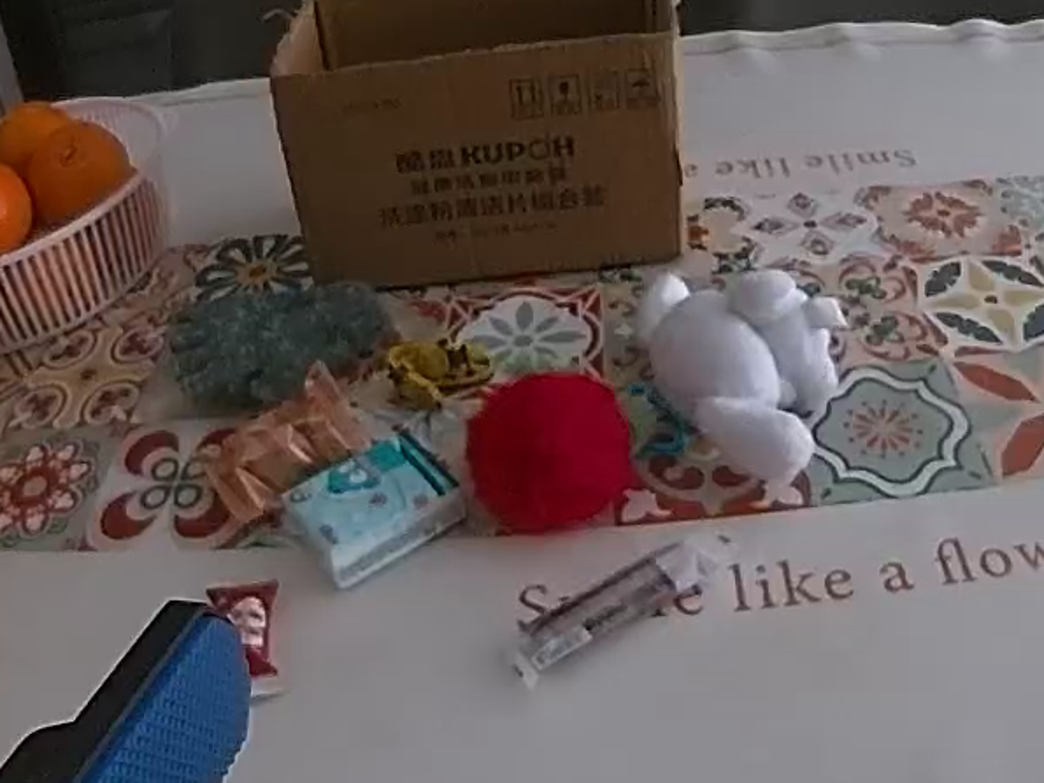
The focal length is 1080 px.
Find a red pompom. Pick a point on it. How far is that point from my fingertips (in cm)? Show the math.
Where the fingertips would meet: at (681, 598), depth ≈ 12.9 cm
Red pompom: at (548, 448), depth ≈ 47.3 cm
Forward = object depth − fingertip depth = 47.3 − 12.9 = 34.4 cm
Right of the fingertips ≈ -5.6 cm
Down from the fingertips ≈ 2.9 cm
Straight-line distance = √(forward² + right² + down²) = √(34.4² + (-5.6)² + 2.9²) = 35.0 cm
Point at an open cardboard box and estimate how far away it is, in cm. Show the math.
Pixel: (486, 123)
Edges: (280, 147), (682, 107)
Apparent size = √((682 − 280)² + (147 − 107)²) = 404 px
Real size ≈ 23.2 cm
Distance from the camera = focal length × real size ÷ apparent size = 1080 × 23.2 ÷ 404 = 62.0 cm
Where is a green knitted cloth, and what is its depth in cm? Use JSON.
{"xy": [281, 343], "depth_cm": 57.6}
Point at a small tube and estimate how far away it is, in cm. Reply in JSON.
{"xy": [623, 606], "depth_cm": 44.2}
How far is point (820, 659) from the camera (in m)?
0.428
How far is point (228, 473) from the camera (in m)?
0.506
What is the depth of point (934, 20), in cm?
102.0
